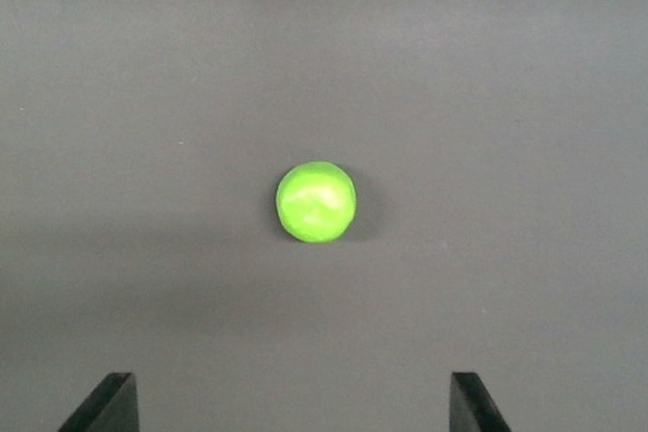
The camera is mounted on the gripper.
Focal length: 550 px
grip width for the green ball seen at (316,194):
7.1 cm.
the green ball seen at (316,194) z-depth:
49.2 cm.
